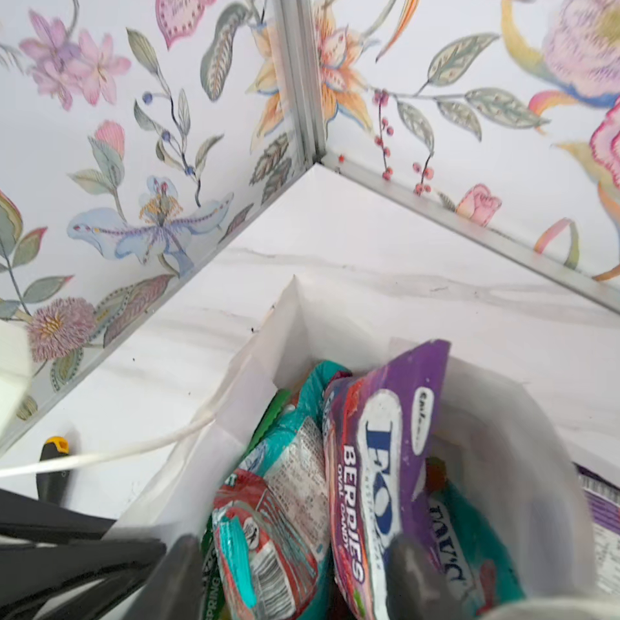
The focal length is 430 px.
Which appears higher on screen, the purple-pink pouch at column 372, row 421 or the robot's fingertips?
the purple-pink pouch at column 372, row 421

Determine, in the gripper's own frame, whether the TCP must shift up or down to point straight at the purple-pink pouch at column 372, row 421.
down

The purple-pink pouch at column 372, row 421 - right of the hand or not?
yes

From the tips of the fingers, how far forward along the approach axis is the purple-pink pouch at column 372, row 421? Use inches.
3.2in

